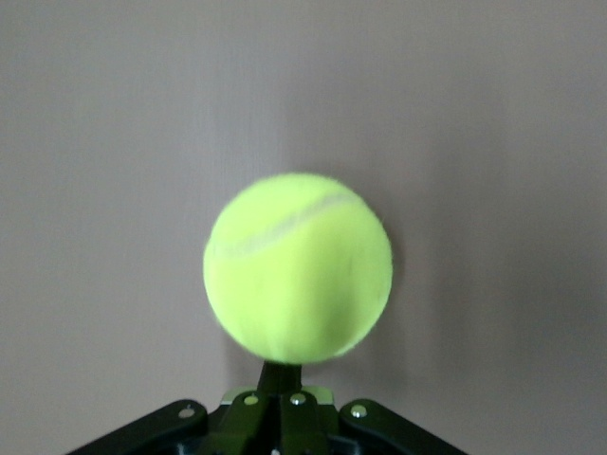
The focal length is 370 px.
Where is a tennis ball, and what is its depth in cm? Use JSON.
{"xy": [298, 264], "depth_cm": 12.8}
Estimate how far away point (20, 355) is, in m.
0.175
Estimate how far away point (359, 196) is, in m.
0.154
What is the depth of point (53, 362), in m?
0.174
